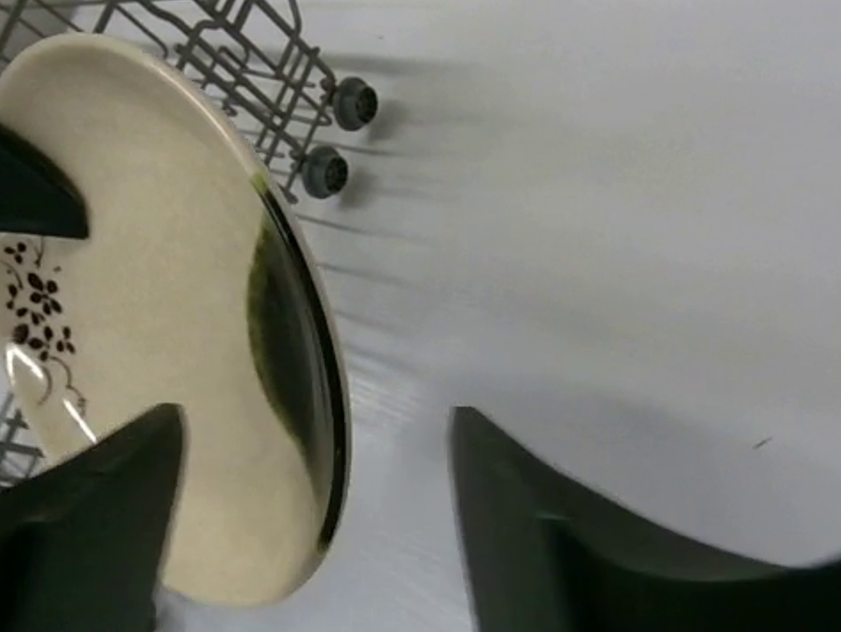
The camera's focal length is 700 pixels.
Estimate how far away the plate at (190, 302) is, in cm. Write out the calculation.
Physical span ≈ 14.4 cm
Edge pixels: (51, 38), (269, 603)
Span in the image = √((269 - 51)² + (603 - 38)²) = 606 px
Distance = focal length × physical span / span in the image = 700 × 14.4 / 606 = 16.6 cm
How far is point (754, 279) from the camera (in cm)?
34.6
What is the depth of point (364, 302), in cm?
46.1
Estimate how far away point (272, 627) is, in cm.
42.7
